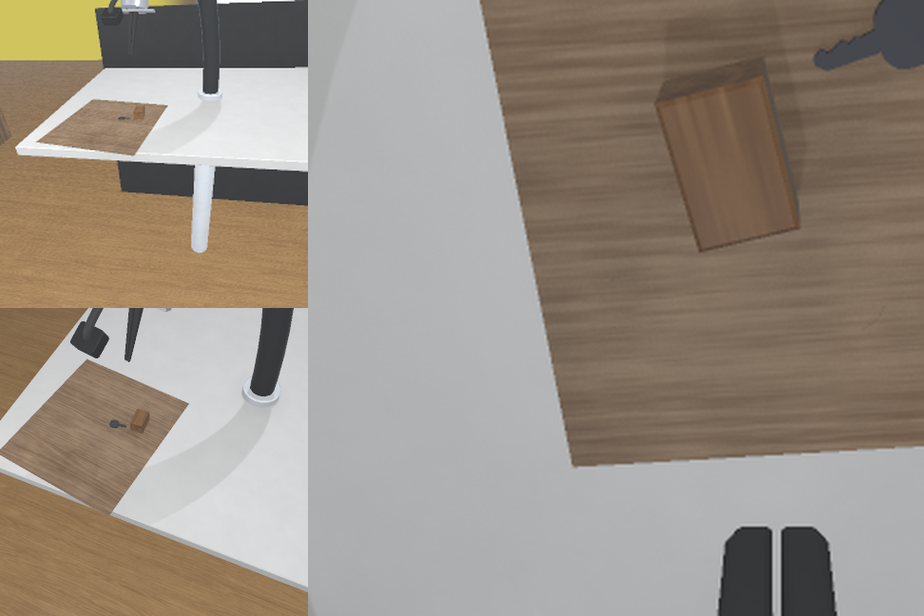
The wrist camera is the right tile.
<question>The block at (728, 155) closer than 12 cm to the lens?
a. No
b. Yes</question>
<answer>a</answer>
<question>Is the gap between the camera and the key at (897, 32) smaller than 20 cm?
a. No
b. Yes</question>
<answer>a</answer>
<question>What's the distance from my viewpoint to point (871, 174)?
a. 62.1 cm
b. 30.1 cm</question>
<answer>b</answer>
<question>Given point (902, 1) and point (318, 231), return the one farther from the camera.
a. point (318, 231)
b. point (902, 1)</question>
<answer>a</answer>
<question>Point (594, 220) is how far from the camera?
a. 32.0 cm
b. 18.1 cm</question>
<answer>a</answer>
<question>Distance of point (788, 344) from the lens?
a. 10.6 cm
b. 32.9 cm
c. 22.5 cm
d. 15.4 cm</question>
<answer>b</answer>
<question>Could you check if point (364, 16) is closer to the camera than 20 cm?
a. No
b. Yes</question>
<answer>a</answer>
